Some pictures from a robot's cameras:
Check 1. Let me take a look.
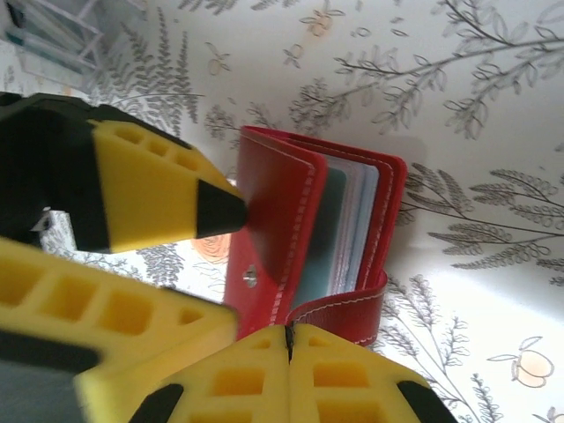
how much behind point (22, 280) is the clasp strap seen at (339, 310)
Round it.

0.04m.

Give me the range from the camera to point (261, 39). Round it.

0.16m.

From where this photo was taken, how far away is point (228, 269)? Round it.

0.16m.

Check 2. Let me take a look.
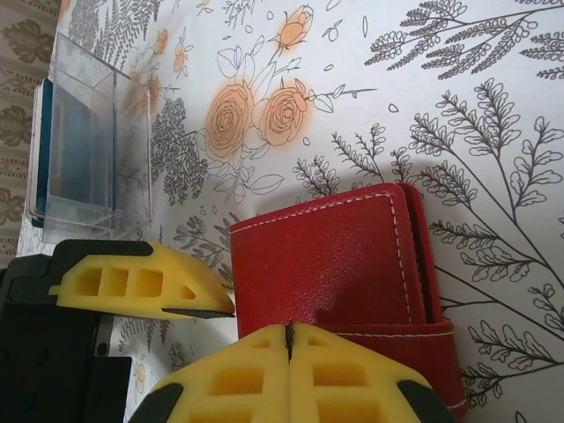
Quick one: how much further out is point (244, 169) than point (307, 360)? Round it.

0.09m.

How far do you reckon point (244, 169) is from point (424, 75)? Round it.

0.09m.

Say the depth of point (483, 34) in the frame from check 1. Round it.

0.11m.

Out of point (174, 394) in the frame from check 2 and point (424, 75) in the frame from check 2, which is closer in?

Point (174, 394) in the frame from check 2.

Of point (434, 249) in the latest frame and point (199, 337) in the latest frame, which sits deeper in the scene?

Point (199, 337) in the latest frame.

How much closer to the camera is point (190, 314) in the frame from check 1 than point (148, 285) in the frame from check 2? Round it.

0.05m.

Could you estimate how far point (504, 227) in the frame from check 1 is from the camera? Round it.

0.11m.

